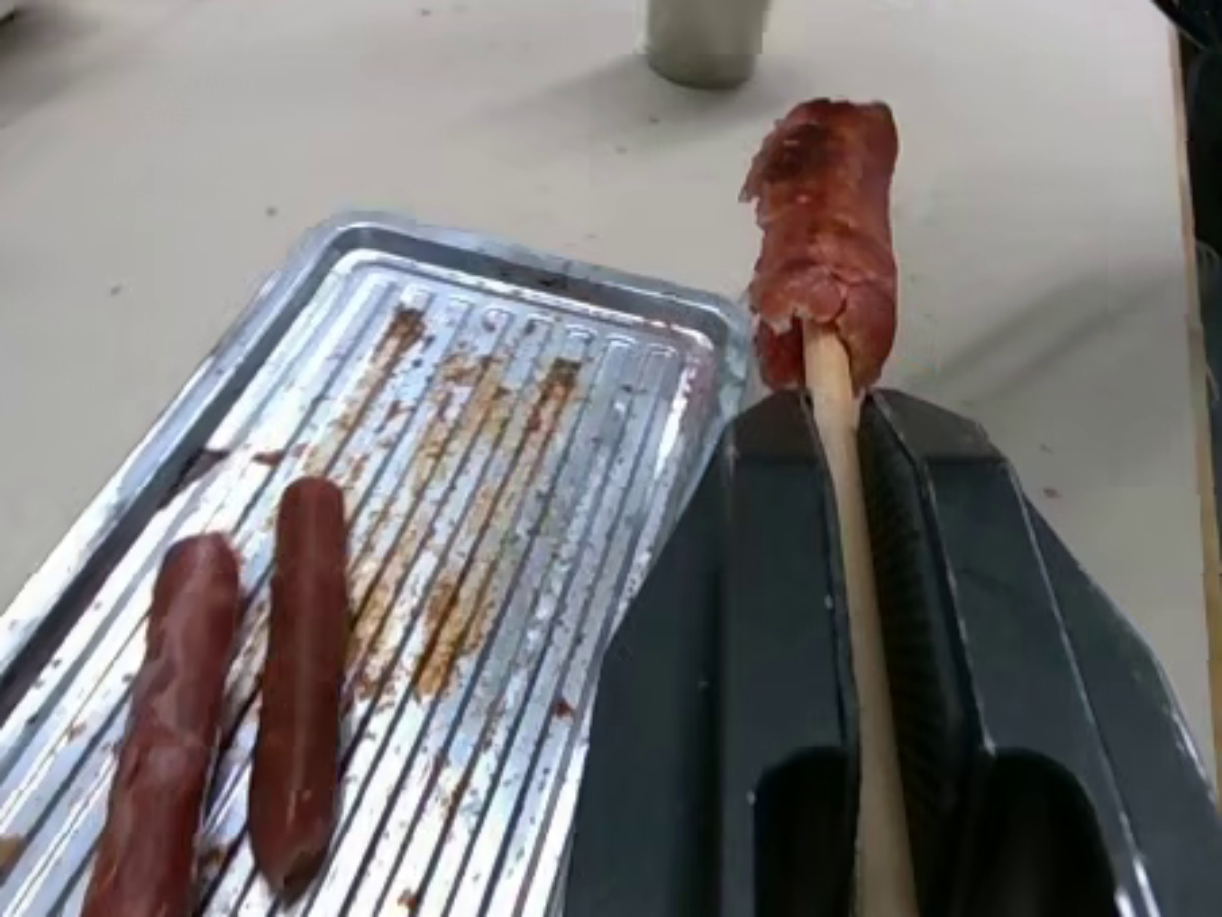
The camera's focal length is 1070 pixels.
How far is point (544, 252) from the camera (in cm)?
33.7
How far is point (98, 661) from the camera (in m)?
0.231
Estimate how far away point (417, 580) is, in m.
0.257
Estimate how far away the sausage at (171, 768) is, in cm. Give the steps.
Real size ≈ 1.7 cm
Edges: (120, 756), (209, 777)
Apparent size = sqrt((209 - 120)^2 + (777 - 756)^2) = 91 px
Distance = focal length * real size / apparent size = 1070 * 1.7 / 91 = 20.0 cm
